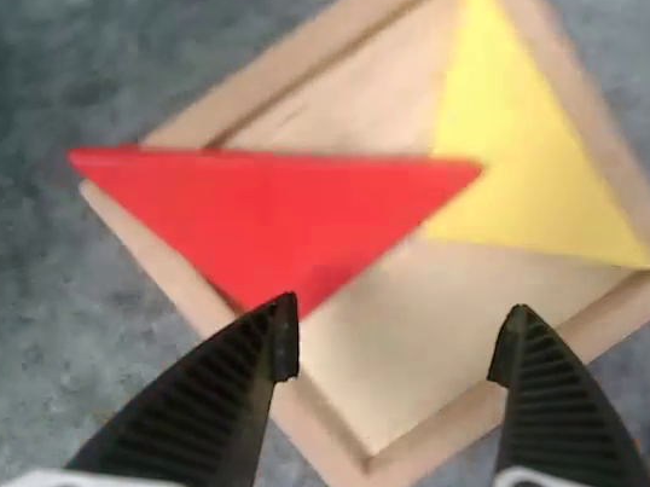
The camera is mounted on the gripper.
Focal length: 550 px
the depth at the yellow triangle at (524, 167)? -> It's roughly 147 mm from the lens.
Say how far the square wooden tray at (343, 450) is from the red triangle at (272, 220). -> The distance is about 71 mm.
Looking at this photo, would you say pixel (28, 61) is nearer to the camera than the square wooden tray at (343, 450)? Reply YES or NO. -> YES
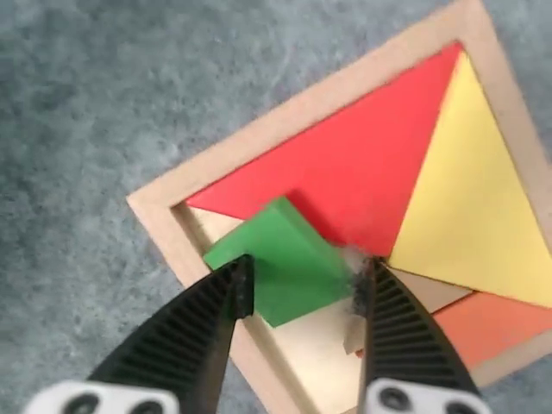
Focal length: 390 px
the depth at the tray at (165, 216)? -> It's roughly 126 mm from the lens.
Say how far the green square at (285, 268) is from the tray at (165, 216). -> The distance is about 42 mm.
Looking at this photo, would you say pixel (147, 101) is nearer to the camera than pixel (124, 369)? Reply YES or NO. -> NO
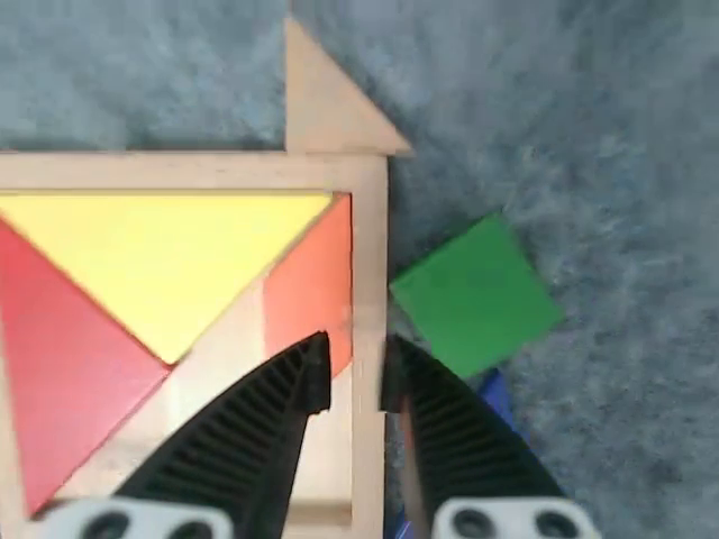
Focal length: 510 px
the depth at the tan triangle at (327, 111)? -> It's roughly 142 mm from the lens.
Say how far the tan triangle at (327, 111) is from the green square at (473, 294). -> The distance is about 65 mm.
